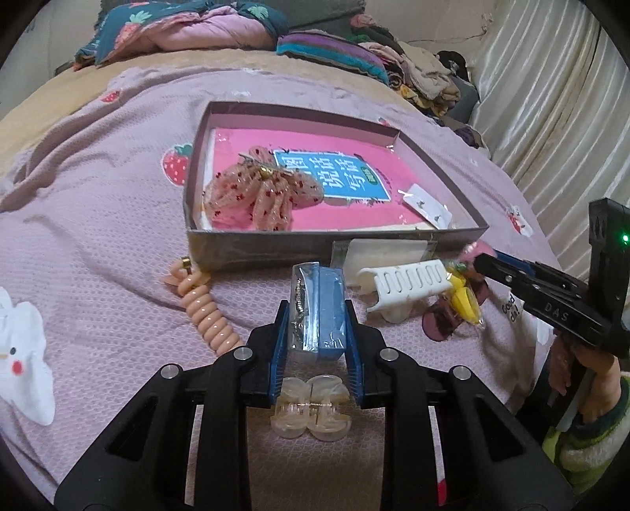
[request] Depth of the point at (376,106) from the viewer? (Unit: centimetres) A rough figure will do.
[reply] 54
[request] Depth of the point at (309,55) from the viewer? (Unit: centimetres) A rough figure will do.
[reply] 86
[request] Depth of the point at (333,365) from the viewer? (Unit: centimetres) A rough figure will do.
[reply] 14
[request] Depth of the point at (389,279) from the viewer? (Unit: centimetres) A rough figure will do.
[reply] 15
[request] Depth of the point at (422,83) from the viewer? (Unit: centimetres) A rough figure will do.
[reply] 132
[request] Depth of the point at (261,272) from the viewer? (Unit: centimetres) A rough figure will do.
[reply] 16
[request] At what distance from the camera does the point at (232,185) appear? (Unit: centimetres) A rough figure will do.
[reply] 16
